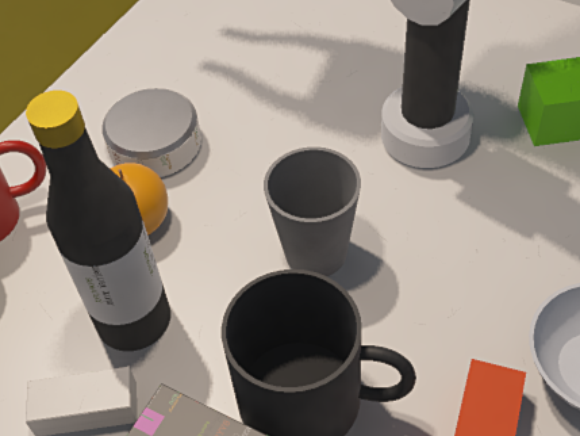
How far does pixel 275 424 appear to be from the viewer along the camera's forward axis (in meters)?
0.560

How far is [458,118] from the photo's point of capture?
2.402ft

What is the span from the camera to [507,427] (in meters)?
0.570

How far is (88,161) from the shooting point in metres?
0.513

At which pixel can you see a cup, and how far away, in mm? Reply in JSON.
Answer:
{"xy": [312, 195], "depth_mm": 683}

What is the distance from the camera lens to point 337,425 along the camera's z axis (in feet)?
1.896

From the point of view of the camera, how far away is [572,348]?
62.9 centimetres

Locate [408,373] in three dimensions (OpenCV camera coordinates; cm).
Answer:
(7.6, 9.9, 55.2)

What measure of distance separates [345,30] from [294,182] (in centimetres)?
25.7

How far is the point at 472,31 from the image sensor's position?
0.849 m

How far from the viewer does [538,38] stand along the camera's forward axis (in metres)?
0.838

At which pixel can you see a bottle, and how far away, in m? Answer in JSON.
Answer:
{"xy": [98, 229], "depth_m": 0.538}

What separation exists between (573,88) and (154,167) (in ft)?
1.179

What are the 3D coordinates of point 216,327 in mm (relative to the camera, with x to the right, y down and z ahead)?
(-56, 84, 661)

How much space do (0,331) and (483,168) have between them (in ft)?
1.383
